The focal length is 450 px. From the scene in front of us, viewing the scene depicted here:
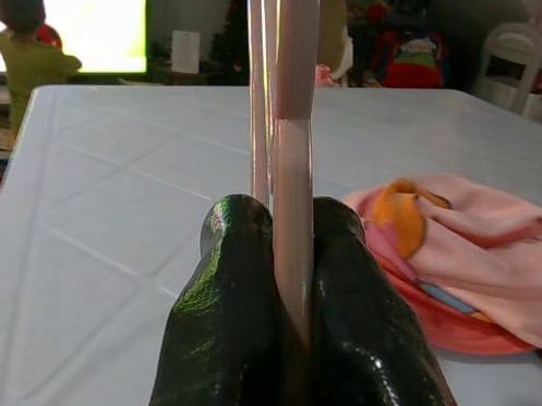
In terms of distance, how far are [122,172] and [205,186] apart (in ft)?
0.26

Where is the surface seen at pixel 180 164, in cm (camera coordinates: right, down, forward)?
(-8.9, -3.7, 43.1)

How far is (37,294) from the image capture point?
247 mm

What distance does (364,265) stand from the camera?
69mm

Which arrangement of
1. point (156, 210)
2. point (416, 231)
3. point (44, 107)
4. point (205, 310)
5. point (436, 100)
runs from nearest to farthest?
point (205, 310)
point (416, 231)
point (156, 210)
point (44, 107)
point (436, 100)

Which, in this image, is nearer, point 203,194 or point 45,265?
point 45,265

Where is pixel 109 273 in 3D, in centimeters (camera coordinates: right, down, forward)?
(-10.0, 4.4, 27.1)

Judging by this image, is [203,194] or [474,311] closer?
[474,311]

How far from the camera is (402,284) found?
0.890 ft

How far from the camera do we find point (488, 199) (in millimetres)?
330

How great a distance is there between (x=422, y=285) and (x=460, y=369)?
54mm

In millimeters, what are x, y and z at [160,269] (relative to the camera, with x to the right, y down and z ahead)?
(-71, 43, 282)

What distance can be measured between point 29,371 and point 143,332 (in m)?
0.06

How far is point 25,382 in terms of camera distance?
0.20 metres

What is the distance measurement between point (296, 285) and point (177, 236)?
26.1cm

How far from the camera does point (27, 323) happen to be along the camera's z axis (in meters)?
0.23

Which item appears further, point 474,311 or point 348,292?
point 474,311

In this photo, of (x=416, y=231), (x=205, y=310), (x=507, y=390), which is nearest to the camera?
(x=205, y=310)

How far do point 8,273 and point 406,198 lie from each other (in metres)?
0.25

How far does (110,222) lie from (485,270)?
0.823 ft

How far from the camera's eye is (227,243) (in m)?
0.07

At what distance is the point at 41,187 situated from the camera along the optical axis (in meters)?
0.36

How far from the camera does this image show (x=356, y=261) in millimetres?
69
